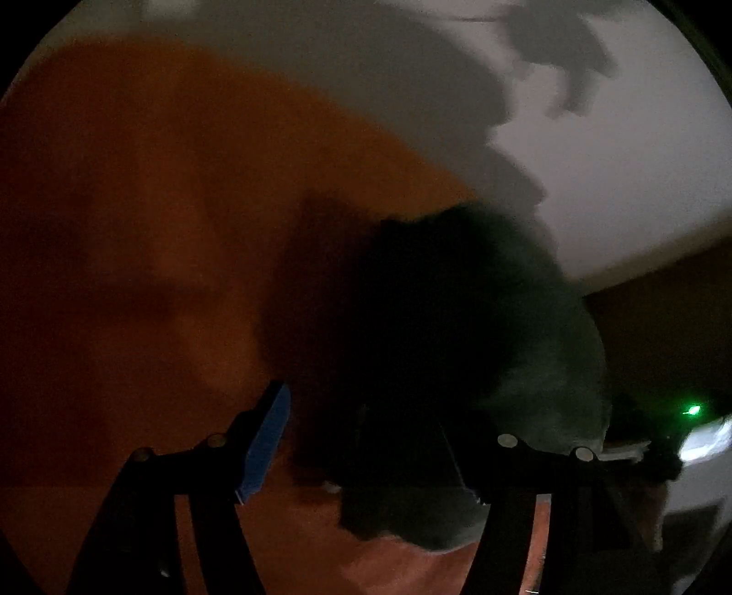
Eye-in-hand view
Input: How far into the scene is the spot at pixel x=302, y=545, counting from the camera in mm?
Output: 284 mm
Input: Give me the direct distance from the spot at pixel x=302, y=545 to the spot at pixel x=336, y=544. Measure in mm.
Output: 53 mm
Input: i need the depth for the spot at pixel x=336, y=544
Measure in mm.
Output: 307 mm
